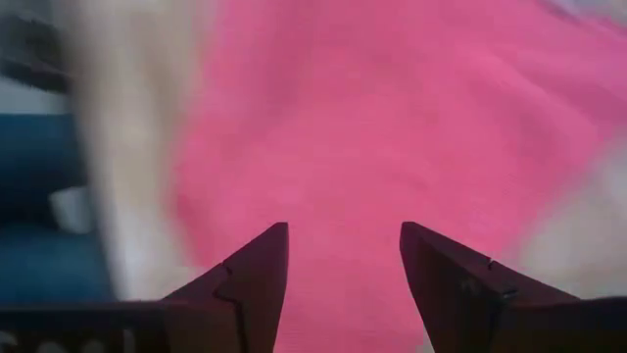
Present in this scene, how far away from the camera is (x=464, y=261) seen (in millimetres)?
74

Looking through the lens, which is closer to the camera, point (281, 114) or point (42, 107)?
point (281, 114)

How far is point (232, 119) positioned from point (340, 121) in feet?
0.248

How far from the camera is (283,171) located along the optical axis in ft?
0.683

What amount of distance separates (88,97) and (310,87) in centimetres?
18.3

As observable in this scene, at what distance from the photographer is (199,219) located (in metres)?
0.218

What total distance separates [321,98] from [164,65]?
127 millimetres

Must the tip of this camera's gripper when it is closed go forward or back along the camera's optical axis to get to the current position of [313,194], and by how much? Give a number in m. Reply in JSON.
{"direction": "forward", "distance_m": 0.093}

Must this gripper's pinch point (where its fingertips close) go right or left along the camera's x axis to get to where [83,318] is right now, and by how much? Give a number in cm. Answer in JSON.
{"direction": "left", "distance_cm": 3.6}

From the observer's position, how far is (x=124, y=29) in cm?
25.1

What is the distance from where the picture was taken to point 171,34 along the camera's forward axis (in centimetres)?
24.0

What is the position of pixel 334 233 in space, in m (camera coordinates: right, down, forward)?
(0.012, 0.034, 0.197)

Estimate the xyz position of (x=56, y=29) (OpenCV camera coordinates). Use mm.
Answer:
(-218, -125, 266)

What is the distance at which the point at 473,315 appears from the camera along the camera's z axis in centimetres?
6.6

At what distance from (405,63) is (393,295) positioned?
0.141 meters

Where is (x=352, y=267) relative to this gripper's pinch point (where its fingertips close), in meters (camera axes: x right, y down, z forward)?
(0.012, 0.035, 0.083)

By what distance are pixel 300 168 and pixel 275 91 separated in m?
0.056

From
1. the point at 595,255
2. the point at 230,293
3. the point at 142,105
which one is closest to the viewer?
the point at 230,293

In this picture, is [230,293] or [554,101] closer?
[230,293]

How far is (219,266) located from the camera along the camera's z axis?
0.073 metres

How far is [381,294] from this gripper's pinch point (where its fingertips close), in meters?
0.096

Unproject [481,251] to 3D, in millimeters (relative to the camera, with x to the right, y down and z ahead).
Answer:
(94, 41, 177)

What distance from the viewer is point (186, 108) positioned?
23.0cm

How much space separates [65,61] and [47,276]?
170 millimetres

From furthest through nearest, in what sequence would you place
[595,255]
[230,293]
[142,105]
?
1. [142,105]
2. [595,255]
3. [230,293]

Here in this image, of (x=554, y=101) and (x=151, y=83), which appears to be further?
(x=151, y=83)

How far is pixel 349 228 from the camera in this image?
7.68 inches
